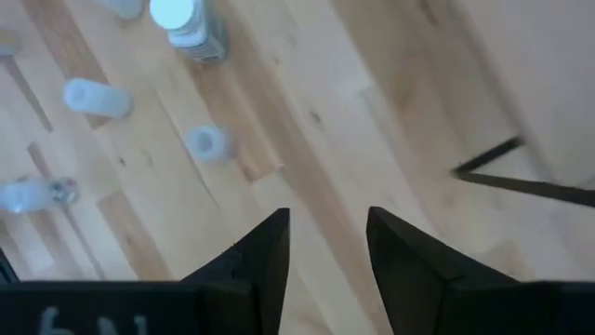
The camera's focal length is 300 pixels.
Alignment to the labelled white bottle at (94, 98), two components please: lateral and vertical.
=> 21.2 centimetres left, 1.8 centimetres up
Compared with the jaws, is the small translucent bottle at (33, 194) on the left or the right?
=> Left
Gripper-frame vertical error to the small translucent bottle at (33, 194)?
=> 8.6 centimetres down
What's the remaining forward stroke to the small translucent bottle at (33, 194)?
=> 19.9 centimetres
